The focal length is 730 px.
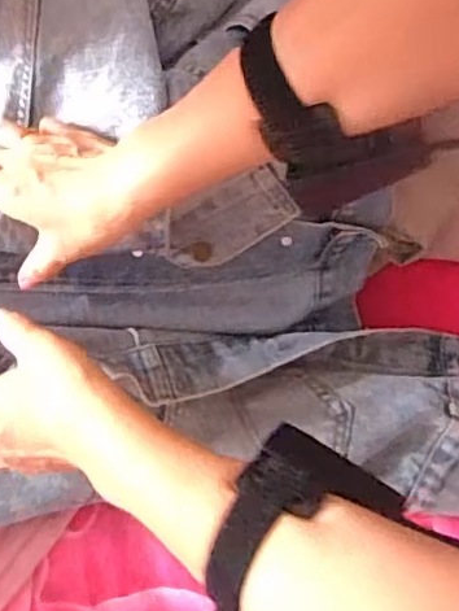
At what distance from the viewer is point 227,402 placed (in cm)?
55.4

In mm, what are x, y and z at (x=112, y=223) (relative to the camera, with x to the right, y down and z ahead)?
(-66, -46, 398)

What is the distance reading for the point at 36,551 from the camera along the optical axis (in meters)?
0.514

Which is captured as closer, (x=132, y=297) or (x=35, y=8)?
(x=35, y=8)

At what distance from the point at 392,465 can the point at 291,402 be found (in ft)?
0.262

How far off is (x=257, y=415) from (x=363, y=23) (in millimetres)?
330

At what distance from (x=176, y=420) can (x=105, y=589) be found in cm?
12.4

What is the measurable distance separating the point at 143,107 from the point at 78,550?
1.015 ft

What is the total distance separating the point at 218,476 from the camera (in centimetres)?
32.3

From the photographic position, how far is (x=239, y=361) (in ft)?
1.775

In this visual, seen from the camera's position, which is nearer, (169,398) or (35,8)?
(35,8)

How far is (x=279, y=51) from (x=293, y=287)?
27.9 centimetres

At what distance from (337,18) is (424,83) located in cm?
4.3

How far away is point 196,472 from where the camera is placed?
0.323 metres

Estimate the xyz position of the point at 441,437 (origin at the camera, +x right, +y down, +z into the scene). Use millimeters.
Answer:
(146, 91, 550)

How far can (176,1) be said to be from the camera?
470mm

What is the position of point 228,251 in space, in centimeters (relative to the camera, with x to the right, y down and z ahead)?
(-0.2, -4.0, 52.1)

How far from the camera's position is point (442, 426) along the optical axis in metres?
0.547

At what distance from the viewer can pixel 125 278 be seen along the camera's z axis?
0.523m

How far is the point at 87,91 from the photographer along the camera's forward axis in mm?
451
